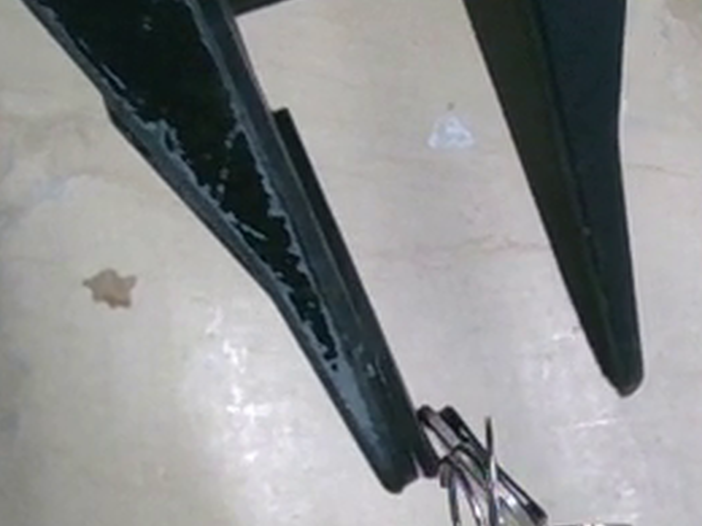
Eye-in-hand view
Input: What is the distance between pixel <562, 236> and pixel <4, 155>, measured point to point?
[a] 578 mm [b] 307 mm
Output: b
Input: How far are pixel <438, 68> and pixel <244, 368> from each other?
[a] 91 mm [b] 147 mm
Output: b
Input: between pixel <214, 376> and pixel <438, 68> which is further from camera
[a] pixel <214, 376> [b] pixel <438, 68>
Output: b
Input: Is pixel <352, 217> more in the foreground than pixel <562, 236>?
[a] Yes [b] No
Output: b
